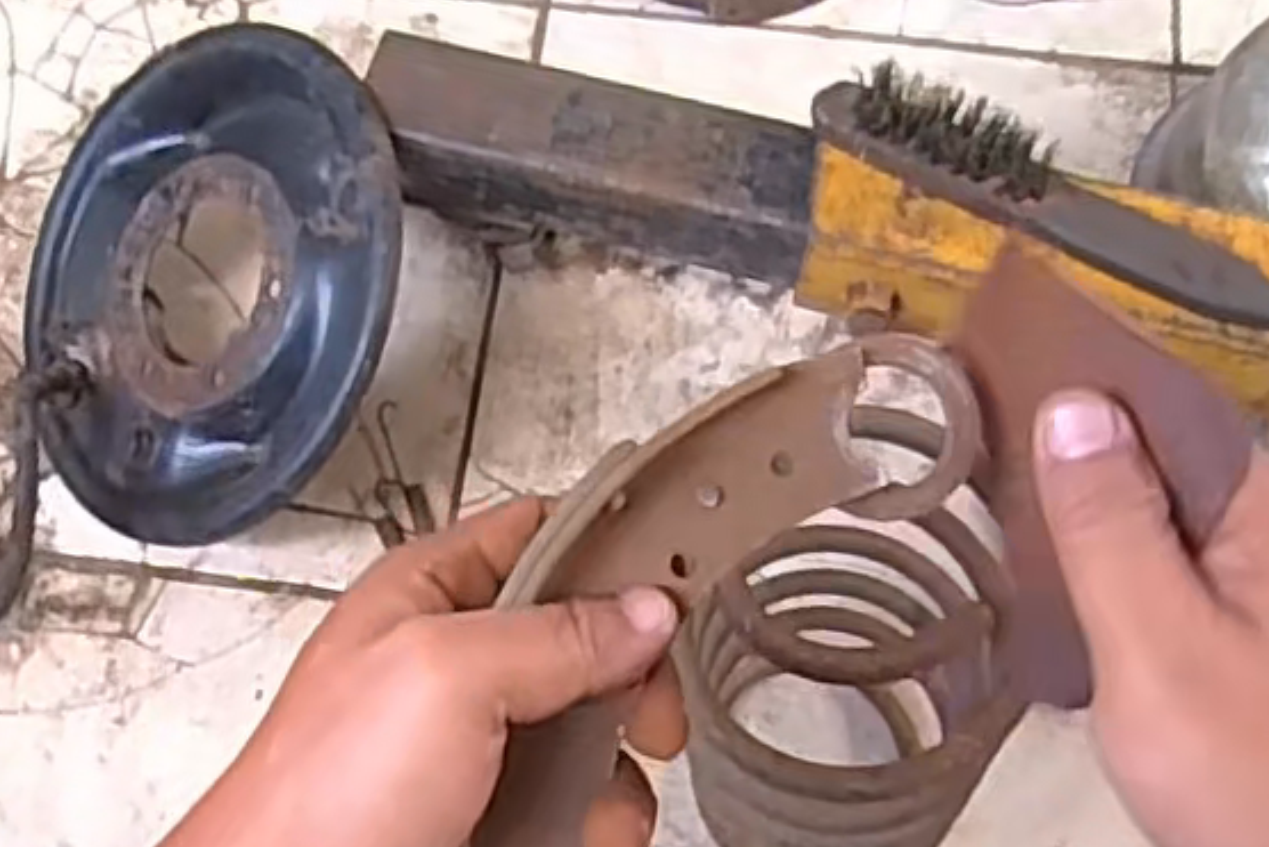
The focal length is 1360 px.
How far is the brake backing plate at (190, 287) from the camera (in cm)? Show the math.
Edges: (214, 26), (211, 544)
Actual size ≈ 27.7 cm
Size in the image = √((214 - 211)² + (544 - 26)²) = 518 px
Distance = focal length · actual size / size in the image = 1360 · 27.7 / 518 = 72.7 cm
